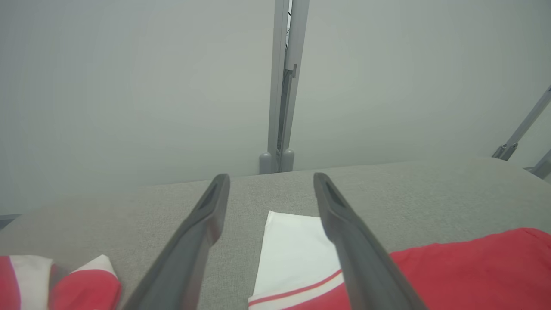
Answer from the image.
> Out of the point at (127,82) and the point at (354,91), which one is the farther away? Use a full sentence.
Out of the point at (127,82) and the point at (354,91), the one further from the camera is the point at (354,91).
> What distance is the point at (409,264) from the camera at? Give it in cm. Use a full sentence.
Seen from the camera, the point at (409,264) lies at a depth of 25.0 centimeters.
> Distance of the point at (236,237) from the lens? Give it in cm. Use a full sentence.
The camera is separated from the point at (236,237) by 27.8 centimeters.
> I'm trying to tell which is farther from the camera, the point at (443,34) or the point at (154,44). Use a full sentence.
Measured from the camera, the farther of the point at (443,34) and the point at (154,44) is the point at (443,34).
